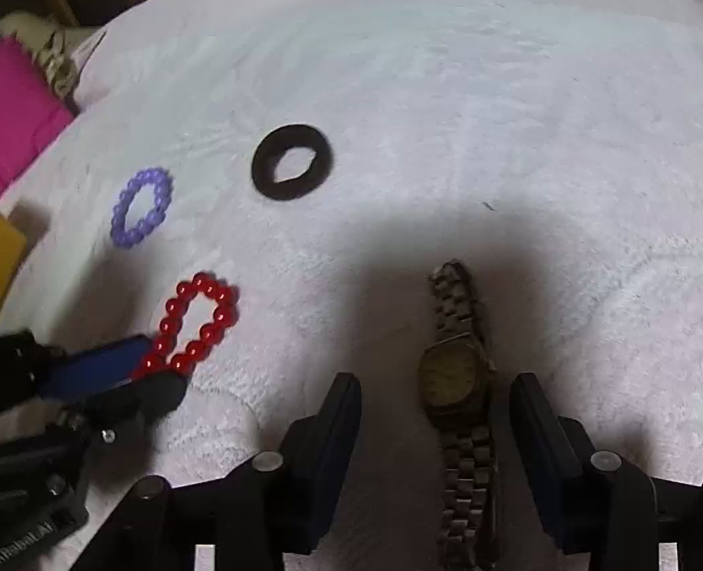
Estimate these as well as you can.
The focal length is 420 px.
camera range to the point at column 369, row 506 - 11.5 centimetres
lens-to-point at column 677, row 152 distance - 13.8 centimetres
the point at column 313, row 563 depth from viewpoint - 11.1 centimetres
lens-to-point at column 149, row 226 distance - 22.3 centimetres
